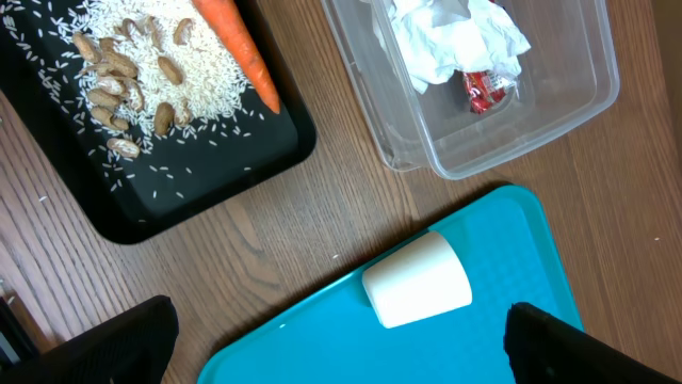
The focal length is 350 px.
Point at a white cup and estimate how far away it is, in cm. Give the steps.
Pixel: (419, 280)
Edges: (370, 303), (460, 263)
Apparent size = √((460 - 370)² + (303 - 263)²) = 98 px
True size ≈ 9.2 cm
Distance = focal length · true size / apparent size = 350 · 9.2 / 98 = 32.9 cm
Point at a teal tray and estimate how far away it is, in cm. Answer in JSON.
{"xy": [309, 341], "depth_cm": 35.6}
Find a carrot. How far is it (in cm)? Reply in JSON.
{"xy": [241, 48], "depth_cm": 28.2}
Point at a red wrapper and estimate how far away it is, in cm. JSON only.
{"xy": [488, 88], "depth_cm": 34.1}
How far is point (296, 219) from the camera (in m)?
0.34
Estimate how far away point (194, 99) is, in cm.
29.7
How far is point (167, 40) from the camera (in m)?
0.28
